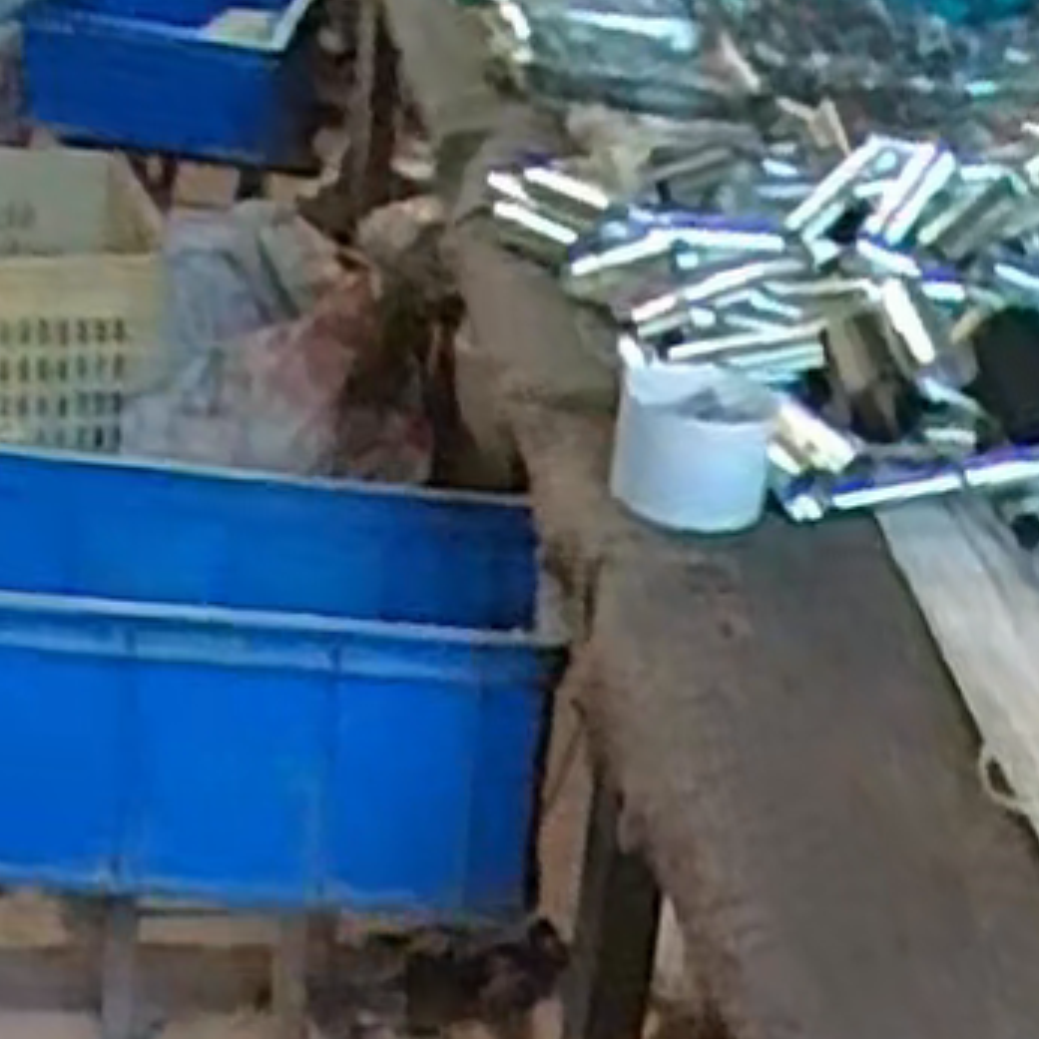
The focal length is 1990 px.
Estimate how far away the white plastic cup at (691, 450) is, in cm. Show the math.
Endpoints: (691, 365), (691, 534)
True span: about 7.0 cm
Span in the image = 534 - 365 = 169 px
Distance = focal length * true span / span in the image = 1990 * 7.0 / 169 = 82.4 cm
